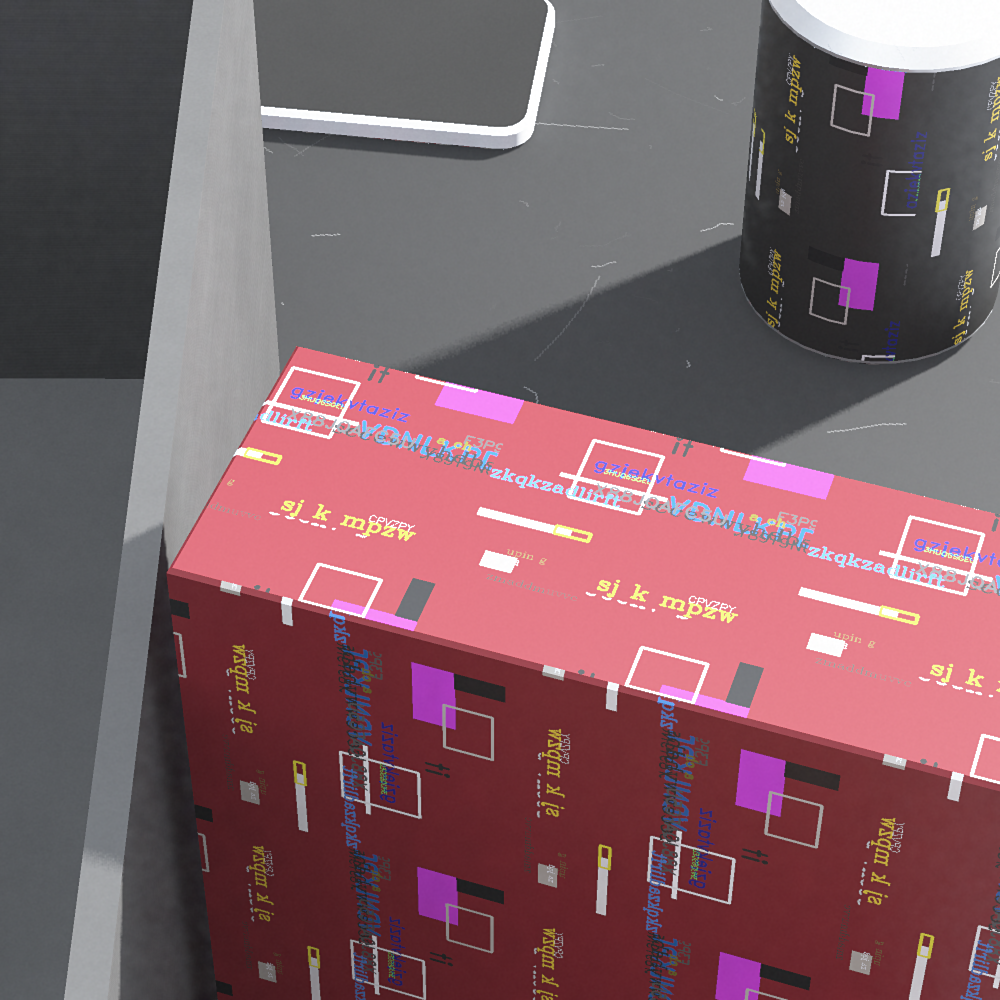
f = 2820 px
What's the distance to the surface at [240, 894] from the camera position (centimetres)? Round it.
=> approx. 53 cm
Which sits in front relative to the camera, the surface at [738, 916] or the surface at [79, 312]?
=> the surface at [738, 916]
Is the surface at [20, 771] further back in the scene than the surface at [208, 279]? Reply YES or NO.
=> YES
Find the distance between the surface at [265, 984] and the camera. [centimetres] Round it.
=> approx. 55 cm
